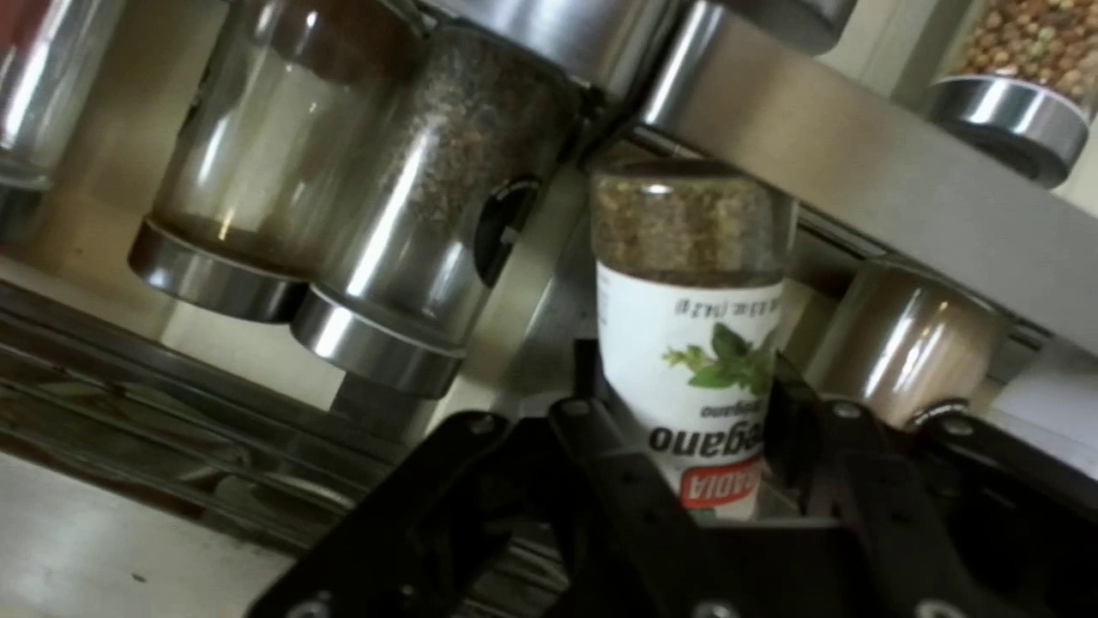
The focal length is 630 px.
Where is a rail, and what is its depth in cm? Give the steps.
Pixel: (900, 176)
Edge pixels: (864, 235), (920, 119)
Size in the image = √((920 - 864)² + (235 - 119)²) = 129 px
True size ≈ 2.4 cm
Distance = focal length × true size / size in the image = 630 × 2.4 / 129 = 11.7 cm
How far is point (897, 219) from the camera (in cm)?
12.3
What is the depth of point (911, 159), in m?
0.122
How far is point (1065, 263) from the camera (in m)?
0.129
